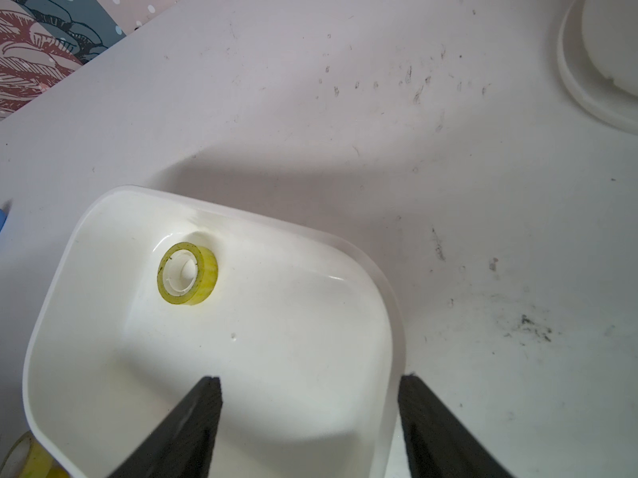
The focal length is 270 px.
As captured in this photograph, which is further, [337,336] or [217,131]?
[217,131]

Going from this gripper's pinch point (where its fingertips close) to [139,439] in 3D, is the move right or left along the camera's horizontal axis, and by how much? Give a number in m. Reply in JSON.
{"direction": "left", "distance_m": 0.123}

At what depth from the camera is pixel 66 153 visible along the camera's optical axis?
0.329 metres

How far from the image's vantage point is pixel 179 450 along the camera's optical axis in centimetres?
6.6

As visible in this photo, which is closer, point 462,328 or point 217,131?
point 462,328

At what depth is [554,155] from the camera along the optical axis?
17.9 centimetres

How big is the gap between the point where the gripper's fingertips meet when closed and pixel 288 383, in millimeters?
109

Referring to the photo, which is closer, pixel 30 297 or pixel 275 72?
pixel 275 72

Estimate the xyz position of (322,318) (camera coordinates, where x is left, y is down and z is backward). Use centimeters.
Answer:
(-0.2, 5.3, -19.6)

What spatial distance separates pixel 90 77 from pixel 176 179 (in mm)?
239

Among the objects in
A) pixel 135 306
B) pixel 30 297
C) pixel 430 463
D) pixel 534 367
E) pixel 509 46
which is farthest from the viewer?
pixel 30 297

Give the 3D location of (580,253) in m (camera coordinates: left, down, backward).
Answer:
(-0.153, 0.008, -0.165)

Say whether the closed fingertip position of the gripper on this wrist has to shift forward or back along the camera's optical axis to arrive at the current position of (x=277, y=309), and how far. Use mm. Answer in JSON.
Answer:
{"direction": "forward", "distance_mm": 110}

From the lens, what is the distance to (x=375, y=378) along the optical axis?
178mm

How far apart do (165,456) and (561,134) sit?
0.252 metres

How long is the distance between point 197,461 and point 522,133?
0.791ft

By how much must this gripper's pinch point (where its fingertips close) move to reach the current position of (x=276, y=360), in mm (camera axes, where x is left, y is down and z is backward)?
(28, 34, -103)

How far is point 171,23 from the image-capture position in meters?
0.323

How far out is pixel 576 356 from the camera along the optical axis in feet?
0.512

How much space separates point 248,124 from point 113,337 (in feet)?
0.726

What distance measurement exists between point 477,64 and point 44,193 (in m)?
0.490

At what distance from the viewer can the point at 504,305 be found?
0.170 metres

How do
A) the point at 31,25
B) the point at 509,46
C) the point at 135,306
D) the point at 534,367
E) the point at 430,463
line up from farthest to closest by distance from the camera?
the point at 31,25
the point at 135,306
the point at 509,46
the point at 534,367
the point at 430,463

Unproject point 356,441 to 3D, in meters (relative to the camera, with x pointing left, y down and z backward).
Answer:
(-0.023, 0.120, -0.173)

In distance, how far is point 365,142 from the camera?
0.713 feet

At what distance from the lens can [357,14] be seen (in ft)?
0.807

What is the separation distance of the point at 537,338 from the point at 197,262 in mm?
235
